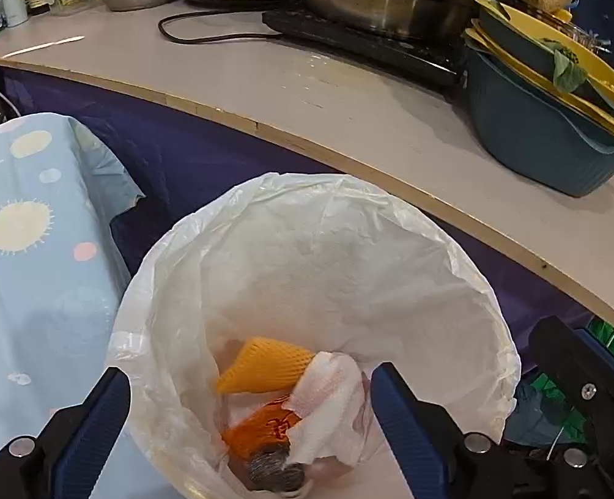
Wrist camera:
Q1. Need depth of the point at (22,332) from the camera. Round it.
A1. 0.20 m.

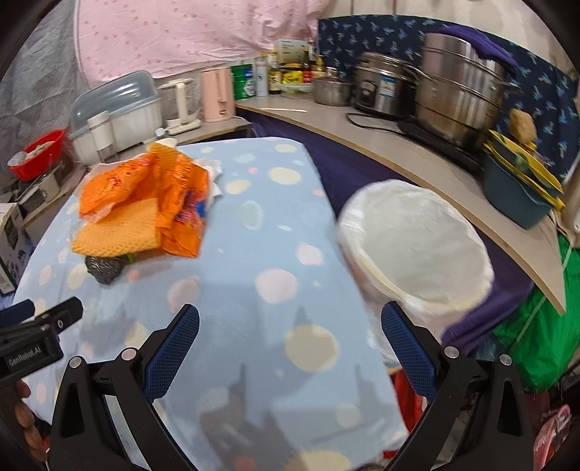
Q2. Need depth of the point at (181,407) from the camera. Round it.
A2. 0.15 m.

